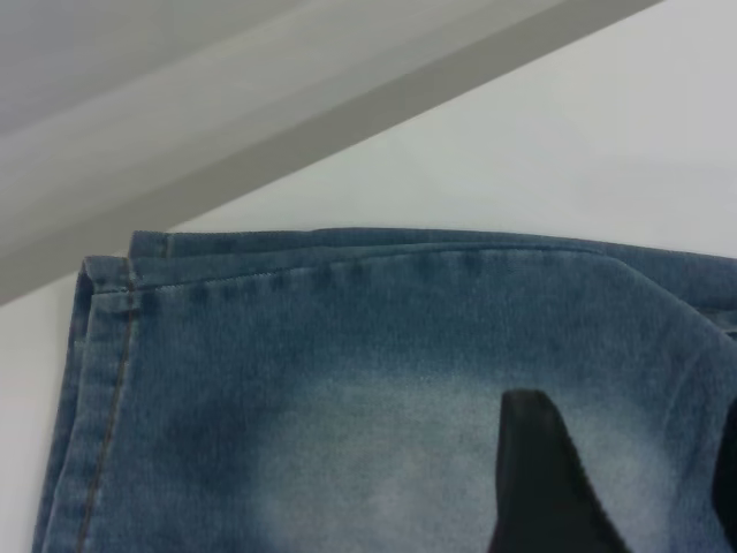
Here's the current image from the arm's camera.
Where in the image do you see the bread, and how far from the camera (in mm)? Bread not found.
